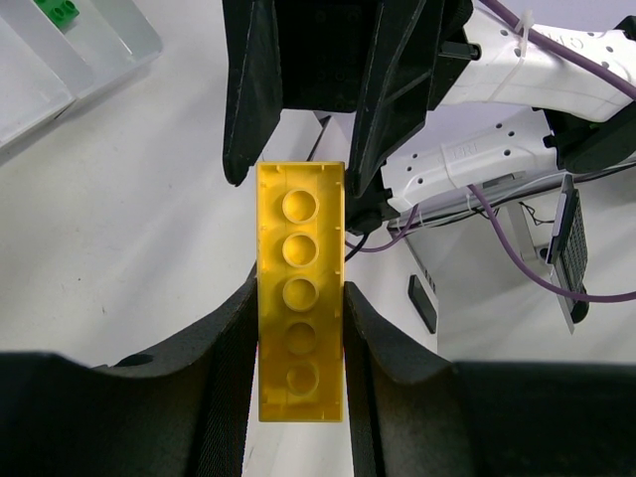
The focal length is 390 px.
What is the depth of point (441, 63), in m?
0.28
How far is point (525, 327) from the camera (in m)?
1.26
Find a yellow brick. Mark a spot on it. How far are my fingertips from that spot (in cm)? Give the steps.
Where the fingertips would meet: pixel (301, 287), depth ≈ 14.9 cm
Yellow brick: pixel (301, 194), depth ≈ 13.5 cm
Ahead = object depth − fingertip depth = 13.5 − 14.9 = -1.4 cm
Right of the fingertips ≈ 0.1 cm
Down from the fingertips ≈ -3.4 cm
Distance = √(ahead² + right² + down²) = √((-1.4)² + 0.1² + (-3.4)²) = 3.7 cm
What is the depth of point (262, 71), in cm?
15.6
